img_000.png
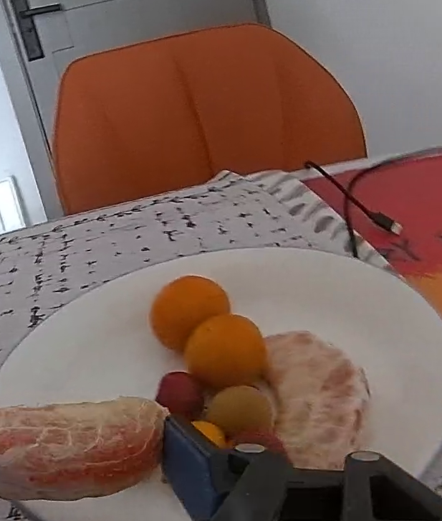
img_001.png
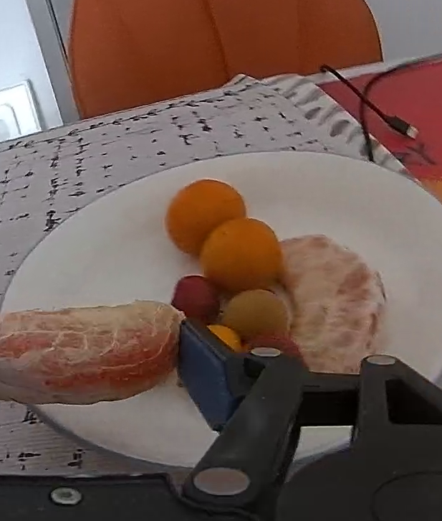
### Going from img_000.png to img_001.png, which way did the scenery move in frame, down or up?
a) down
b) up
b) up

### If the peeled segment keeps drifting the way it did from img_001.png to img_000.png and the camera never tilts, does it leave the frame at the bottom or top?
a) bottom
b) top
a) bottom

